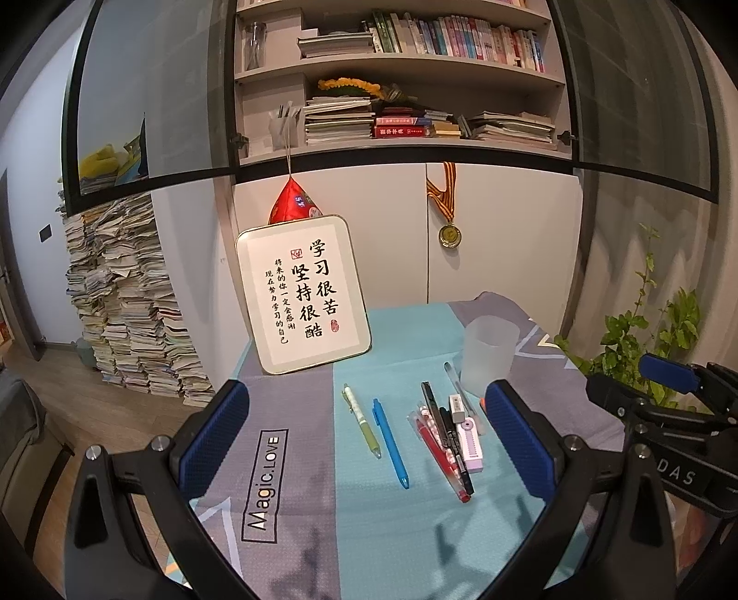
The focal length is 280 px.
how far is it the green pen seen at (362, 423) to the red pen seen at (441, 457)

Estimated: 10.8 cm.

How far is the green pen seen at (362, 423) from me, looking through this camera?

Maybe 33.5 cm.

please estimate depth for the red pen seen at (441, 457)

It's 27.9 cm away.

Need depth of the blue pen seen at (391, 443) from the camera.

Roughly 30.6 cm.

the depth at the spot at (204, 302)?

73.1 cm or so.

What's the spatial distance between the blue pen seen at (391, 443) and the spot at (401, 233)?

About 55.2 cm, straight-line.

